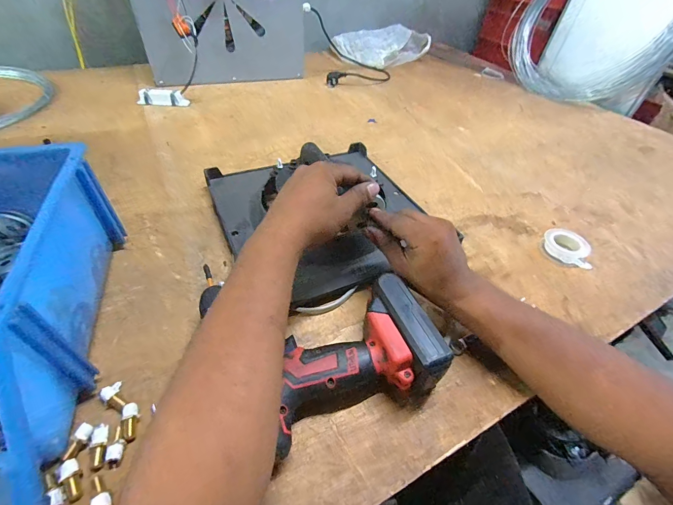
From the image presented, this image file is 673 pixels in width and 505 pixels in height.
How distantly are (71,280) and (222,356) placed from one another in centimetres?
20.0

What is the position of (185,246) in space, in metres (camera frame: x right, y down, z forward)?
(-0.210, -0.009, 0.445)

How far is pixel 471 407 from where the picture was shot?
0.32m

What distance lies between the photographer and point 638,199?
621 mm

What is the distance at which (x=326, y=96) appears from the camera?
88.1 cm

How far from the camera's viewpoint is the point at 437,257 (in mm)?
310

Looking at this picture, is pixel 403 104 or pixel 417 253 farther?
pixel 403 104

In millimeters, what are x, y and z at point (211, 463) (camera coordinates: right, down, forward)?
(-71, 120, 182)

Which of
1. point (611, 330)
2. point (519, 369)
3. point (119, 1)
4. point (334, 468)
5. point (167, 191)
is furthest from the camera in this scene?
point (119, 1)

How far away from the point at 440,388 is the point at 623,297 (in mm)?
315

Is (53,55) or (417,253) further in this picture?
(53,55)

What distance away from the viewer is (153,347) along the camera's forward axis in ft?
1.11

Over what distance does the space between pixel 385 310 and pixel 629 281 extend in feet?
1.31

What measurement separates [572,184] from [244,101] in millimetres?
776

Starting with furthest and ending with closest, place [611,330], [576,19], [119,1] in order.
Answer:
1. [576,19]
2. [119,1]
3. [611,330]

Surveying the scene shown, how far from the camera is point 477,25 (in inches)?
58.23

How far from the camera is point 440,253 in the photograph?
309 millimetres

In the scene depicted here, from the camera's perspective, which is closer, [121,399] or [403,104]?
[121,399]

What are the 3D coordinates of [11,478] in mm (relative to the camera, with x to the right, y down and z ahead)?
(-212, 148, 209)

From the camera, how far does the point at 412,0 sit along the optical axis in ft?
4.30

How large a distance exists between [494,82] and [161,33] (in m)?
1.00

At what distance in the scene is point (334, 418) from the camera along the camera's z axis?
0.988ft

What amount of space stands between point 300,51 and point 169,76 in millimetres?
362
